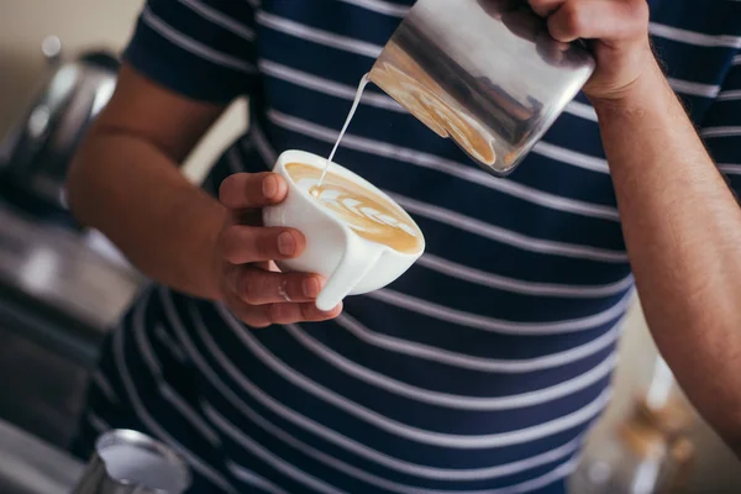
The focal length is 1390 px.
Q1. Before I do anything, I need to know how wide the white coffee cup is. Answer in inches.
A1. 3.4 inches

Q2. The white coffee cup — depth (inches)?
A2. 29.3 inches

